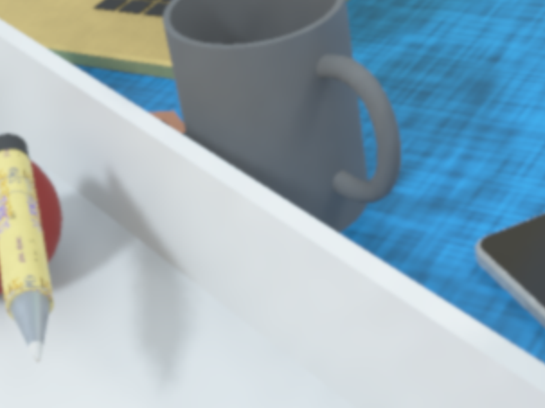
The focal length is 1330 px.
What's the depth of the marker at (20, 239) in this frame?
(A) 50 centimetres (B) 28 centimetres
A
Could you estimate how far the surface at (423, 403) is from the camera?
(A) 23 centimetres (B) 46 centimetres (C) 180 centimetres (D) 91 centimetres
B
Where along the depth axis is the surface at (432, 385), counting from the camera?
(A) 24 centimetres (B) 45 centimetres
B
